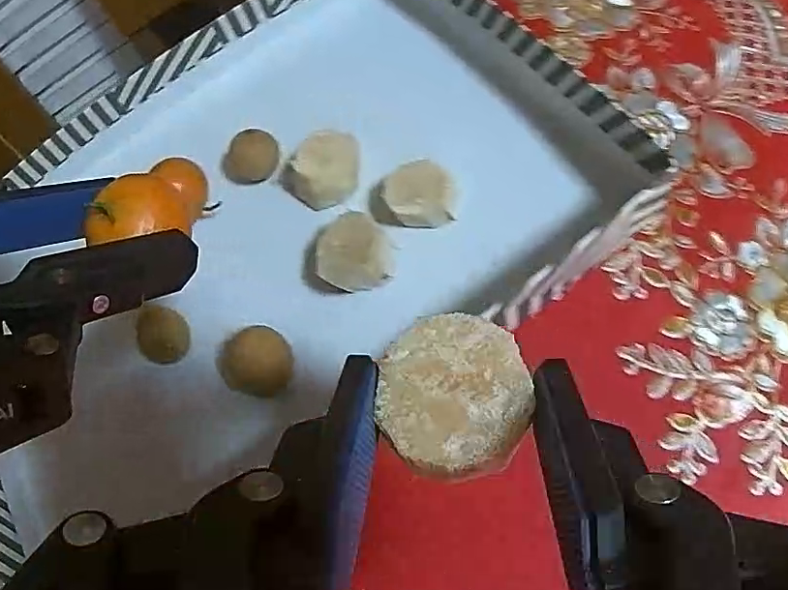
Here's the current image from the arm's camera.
Judging by eye, the pale round slice at x=457, y=397 is 11.3 centimetres from the camera.
A straight line from the pale round slice at x=457, y=397 to the pale peeled fruit chunk at x=322, y=169 would be 16.6 centimetres long.
To fit around the pale peeled fruit chunk at x=322, y=169, the fingers should spread 3.3 centimetres.
The range from the camera to the pale peeled fruit chunk at x=322, y=169 is 25.8 centimetres.
